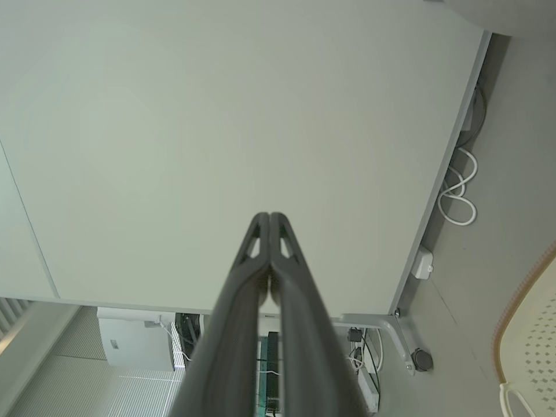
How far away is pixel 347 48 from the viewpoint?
0.606 metres

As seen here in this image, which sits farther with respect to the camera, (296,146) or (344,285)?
(344,285)

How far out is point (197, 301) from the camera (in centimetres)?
97.6

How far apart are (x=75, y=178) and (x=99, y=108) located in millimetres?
219

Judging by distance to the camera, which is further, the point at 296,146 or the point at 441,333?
the point at 441,333

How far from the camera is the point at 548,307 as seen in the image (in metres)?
0.395

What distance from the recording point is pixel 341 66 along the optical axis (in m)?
0.624

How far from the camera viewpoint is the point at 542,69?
0.534m

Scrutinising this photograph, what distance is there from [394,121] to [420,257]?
460mm

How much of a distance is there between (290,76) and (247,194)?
31.6 cm

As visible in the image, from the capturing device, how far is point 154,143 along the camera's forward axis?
2.304 feet

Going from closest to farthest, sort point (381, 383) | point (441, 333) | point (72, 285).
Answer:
point (441, 333), point (72, 285), point (381, 383)

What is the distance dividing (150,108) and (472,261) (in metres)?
0.880

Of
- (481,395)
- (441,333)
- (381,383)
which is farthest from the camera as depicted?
(381,383)

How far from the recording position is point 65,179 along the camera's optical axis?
0.743 metres

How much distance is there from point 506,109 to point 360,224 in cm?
43.3

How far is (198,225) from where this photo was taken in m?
0.823

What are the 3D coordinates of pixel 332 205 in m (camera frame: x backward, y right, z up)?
(-0.794, 0.151, 0.008)

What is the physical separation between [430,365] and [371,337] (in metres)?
0.519

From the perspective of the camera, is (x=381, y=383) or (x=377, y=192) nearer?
(x=377, y=192)

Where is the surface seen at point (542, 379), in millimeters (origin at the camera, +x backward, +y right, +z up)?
(-407, 398, -257)

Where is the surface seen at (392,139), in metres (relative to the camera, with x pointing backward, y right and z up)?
(-0.702, 0.285, 0.172)

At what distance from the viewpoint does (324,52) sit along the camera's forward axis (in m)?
0.609
